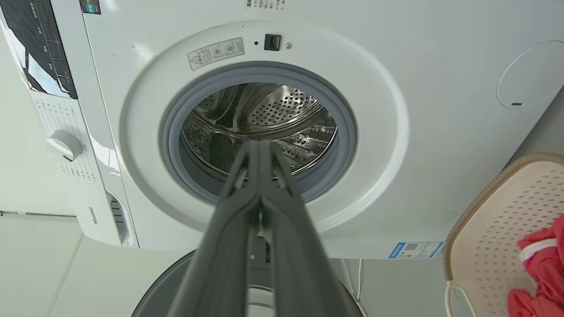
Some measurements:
I want the one farther from the camera, the spot at 130,215 or the spot at 94,86.
The spot at 130,215.
I want the one farther from the camera, the spot at 491,46 or the spot at 524,300.
The spot at 524,300.
I want the one farther from the camera, the spot at 563,71 or the spot at 84,300.
The spot at 84,300.
Let me know the depth of the spot at 35,256. Use inches.
About 56.6 inches.
Please give distance of the spot at 130,215 from the spot at 524,300. Use inches.
About 27.0 inches.
